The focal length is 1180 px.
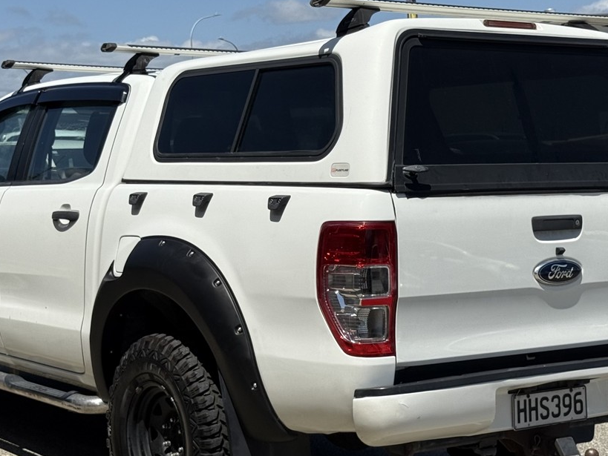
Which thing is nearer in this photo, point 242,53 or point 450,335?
point 450,335

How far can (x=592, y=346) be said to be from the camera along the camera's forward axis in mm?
4532

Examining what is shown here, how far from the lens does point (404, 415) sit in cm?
401

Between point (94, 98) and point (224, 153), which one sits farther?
point (94, 98)

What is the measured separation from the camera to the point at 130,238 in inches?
197

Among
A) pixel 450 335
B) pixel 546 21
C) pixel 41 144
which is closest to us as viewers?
pixel 450 335

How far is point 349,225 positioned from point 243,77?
3.80 ft

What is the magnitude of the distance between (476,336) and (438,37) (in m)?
1.13

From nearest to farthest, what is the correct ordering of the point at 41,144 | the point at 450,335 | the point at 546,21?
the point at 450,335 → the point at 546,21 → the point at 41,144

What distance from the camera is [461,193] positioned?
4.23 metres

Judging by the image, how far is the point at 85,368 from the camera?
5388mm

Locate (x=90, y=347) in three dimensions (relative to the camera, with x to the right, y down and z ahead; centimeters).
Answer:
(-95, 53, 524)

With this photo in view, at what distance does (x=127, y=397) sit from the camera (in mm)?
4969

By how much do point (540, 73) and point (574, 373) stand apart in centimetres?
121

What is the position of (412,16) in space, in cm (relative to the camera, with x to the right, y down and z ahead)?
(43, -83, 469)

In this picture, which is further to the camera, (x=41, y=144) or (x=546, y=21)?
(x=41, y=144)

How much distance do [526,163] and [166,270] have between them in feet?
4.76

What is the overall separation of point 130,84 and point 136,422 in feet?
5.22

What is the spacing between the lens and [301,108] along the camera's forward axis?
178 inches

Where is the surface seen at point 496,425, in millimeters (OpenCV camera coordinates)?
(693, 712, 4263)

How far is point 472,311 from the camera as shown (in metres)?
4.25

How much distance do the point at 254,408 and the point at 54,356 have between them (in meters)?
1.56

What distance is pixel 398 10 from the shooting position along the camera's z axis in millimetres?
4590
